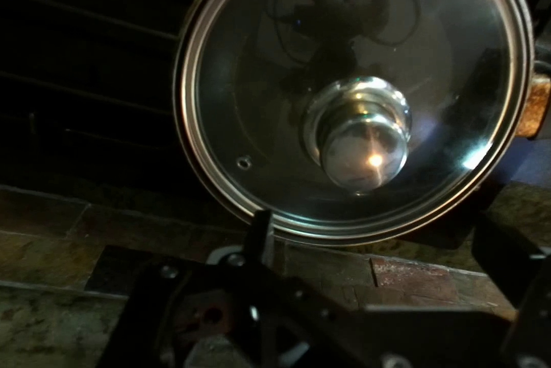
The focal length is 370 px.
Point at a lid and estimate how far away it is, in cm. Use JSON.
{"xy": [351, 96], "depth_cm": 18.8}
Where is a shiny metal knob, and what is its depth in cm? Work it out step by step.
Position in the image: (356, 133)
Edges: (357, 78), (357, 191)
Size in pixels = 191 - 78 = 113 px
Actual size ≈ 5.9 cm
Depth = focal length · actual size / size in pixels = 370 · 5.9 / 113 = 19.3 cm
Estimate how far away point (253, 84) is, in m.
0.20
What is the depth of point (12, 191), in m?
0.34
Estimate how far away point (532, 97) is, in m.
0.21
